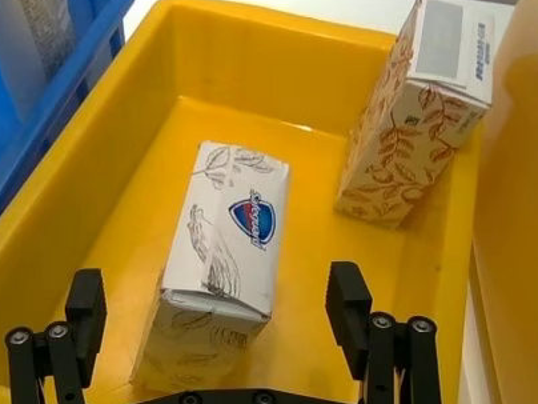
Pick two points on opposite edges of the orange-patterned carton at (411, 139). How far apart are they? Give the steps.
Actual size ≈ 11.0 cm
Edge pixels: (374, 223), (474, 2)
Size in the image = √((474 - 374)² + (223 - 2)²) = 243 px
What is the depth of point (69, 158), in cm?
22.0
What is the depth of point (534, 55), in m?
0.212
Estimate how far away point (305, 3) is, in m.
0.385
